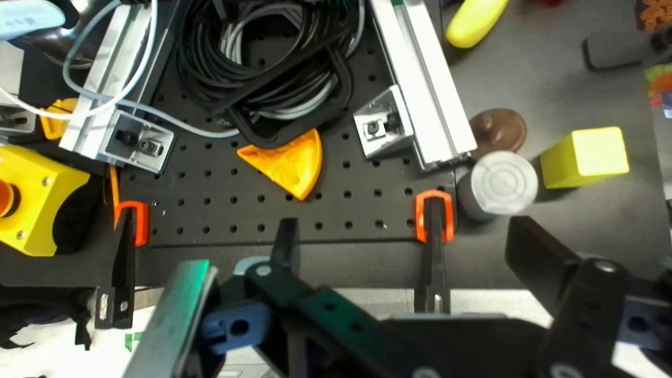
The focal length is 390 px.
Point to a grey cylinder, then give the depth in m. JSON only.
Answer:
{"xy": [503, 183], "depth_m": 0.256}

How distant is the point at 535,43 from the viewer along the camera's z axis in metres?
0.32

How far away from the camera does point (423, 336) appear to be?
0.09 metres

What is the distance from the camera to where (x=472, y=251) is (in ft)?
1.02

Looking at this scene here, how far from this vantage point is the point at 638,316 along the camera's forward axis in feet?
0.37

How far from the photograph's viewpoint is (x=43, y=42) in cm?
34.0

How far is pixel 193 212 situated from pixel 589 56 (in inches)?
14.15

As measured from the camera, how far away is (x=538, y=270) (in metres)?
0.14

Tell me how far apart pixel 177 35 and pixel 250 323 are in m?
0.32

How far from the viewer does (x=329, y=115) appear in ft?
1.00

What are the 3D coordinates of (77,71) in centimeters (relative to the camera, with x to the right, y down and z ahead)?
(-23.8, -11.0, 35.6)

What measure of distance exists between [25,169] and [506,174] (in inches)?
14.90

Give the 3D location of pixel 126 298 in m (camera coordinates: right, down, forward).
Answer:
(-0.176, 0.091, 0.323)

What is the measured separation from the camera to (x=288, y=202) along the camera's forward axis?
330 millimetres

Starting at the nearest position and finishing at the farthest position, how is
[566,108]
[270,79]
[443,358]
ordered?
[443,358]
[270,79]
[566,108]

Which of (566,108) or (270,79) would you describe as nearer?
(270,79)

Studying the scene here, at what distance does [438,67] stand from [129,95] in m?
0.26

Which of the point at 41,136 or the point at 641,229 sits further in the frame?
the point at 41,136
